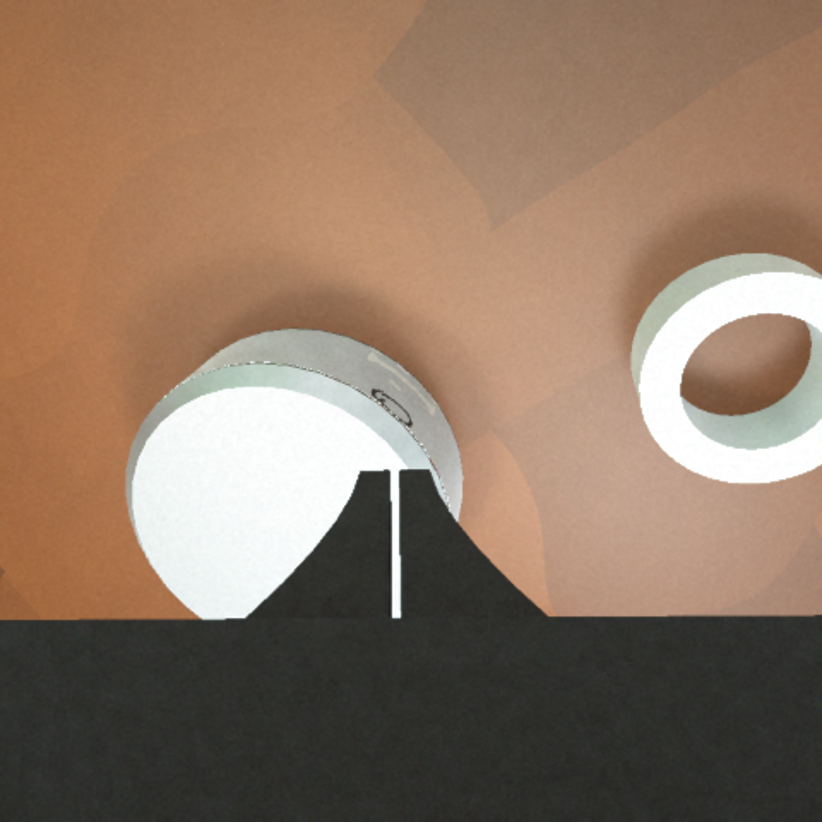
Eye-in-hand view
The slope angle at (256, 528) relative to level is 0°.
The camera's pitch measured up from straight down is 26°.
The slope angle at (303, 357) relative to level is 90°.
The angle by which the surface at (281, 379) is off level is 44°.
